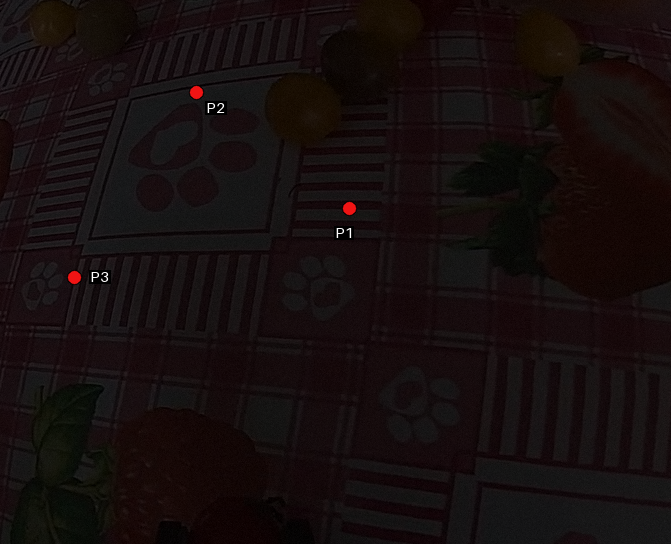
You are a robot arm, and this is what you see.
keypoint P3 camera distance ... 6.5 inches
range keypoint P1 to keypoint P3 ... 3.6 inches
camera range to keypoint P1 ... 6.0 inches
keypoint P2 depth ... 7.3 inches
